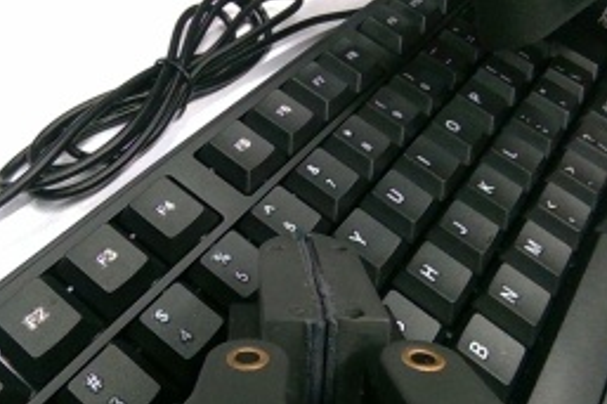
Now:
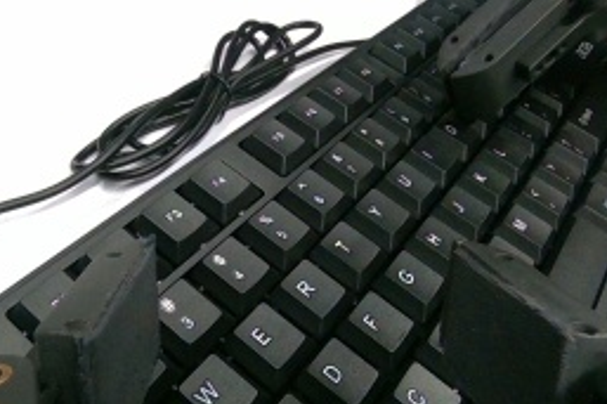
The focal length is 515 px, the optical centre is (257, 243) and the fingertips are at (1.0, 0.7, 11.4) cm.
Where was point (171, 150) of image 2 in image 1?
[118, 157]
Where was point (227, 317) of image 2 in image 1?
[170, 390]
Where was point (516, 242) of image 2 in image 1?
[527, 269]
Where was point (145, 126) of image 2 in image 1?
[87, 128]
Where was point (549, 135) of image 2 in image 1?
[568, 129]
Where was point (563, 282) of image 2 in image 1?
[583, 320]
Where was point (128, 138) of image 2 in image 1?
[66, 144]
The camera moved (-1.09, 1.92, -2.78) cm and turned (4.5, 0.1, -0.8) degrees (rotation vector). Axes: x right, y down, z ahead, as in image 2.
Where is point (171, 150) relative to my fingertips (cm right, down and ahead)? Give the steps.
Match in image 1: (118, 157)
Lens distortion: small
Without the rotation = (118, 157) rotated by (-4.5, -0.1, 0.8) degrees = (119, 196)
Parallax in x = 119 − 171 = -52 px
Pixels from centre = 119 − 257 = -138 px
Depth = (focal length × move right − pixels from centre × move ahead) / parallax = (515 × (-1.09) − (-138) × (-2.78)) / (-52) = (-561.35 − 383.64) / (-52) = -944.99 / (-52) = 18.2 cm
Right of the camera = (x − centre x) × depth / focal length = (171 − 257) × 18.2 / 515 = -3.0 cm
Down from the camera = (y − centre y) × depth / focal length = (150 − 243) × 18.2 / 515 = -3.3 cm
Offset = (right, down, depth) − fingertips = (-3.0, -3.3, 18.2) − (1.0, 0.7, 11.4) = (-4.0, -4.0, 6.8) cm
Between the fingers? no
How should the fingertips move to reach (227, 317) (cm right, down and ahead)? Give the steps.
Match in image 1: (170, 390)
Lens distortion: small
Without the rotation = (170, 390) rotated by (-4.5, -0.1, 0.8) degrees = (164, 434)
Parallax in y = 434 − 317 = 117 px
Pixels from centre = 434 − 243 = 191 px
Depth = (focal length × move down − pixels from centre × move ahead) / parallax = (515 × 1.92 − 191 × (-2.78)) / 117 = (988.8 − (-530.98)) / 117 = 1519.78 / 117 = 13.0 cm
Right of the camera = (x − centre x) × depth / focal length = (227 − 257) × 13.0 / 515 = -0.8 cm
Down from the camera = (y − centre y) × depth / focal length = (317 − 243) × 13.0 / 515 = 1.9 cm
Offset = (right, down, depth) − fingertips = (-0.8, 1.9, 13.0) − (1.0, 0.7, 11.4) = (-1.8, 1.2, 1.6) cm
Between the fingers? maybe
